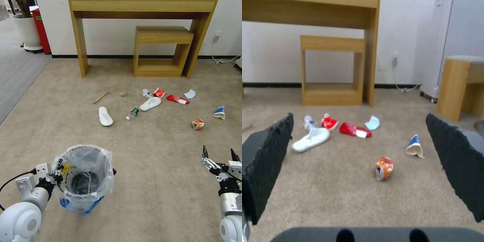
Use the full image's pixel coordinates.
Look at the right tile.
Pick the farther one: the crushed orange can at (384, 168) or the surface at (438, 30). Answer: surface at (438, 30)
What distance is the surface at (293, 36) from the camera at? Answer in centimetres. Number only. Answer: 182.4
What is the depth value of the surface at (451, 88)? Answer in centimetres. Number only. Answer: 151.6
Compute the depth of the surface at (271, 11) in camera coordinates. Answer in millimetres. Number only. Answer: 1458
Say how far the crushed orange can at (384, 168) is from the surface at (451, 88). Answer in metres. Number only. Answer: 1.089
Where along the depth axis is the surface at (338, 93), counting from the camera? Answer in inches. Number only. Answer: 60.3
